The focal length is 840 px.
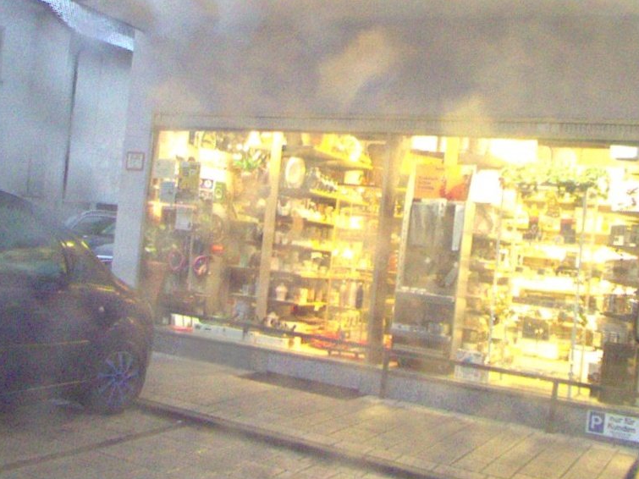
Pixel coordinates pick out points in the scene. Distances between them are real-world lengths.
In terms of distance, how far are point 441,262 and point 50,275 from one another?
4.12 meters

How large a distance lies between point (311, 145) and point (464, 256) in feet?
6.96

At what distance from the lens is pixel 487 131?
7722 mm

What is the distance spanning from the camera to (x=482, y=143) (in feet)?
26.8

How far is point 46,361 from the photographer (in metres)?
5.51

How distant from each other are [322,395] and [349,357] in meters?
0.58

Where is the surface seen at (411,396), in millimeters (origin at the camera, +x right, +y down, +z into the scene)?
(850, 1398, 7754)

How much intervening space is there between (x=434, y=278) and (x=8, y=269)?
4499 millimetres

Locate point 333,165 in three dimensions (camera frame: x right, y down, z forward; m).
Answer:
(0.17, -0.88, 10.37)

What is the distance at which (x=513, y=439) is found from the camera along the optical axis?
6.76 m

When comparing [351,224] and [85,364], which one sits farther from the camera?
[351,224]

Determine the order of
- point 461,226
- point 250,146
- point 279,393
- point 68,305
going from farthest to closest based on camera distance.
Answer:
1. point 250,146
2. point 461,226
3. point 279,393
4. point 68,305

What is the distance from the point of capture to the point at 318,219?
9.38 metres

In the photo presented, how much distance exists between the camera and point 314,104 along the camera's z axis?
8.52 m

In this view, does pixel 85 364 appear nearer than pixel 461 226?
Yes

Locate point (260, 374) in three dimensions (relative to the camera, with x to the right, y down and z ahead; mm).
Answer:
(-605, 1319, 8416)

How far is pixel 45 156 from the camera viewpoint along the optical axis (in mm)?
21328

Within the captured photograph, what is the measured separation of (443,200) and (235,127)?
92.4 inches

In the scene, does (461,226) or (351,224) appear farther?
(351,224)

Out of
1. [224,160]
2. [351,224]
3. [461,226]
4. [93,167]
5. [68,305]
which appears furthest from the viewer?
[93,167]

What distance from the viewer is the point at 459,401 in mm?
7580

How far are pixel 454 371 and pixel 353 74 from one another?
2964mm

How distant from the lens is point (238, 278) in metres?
10.8
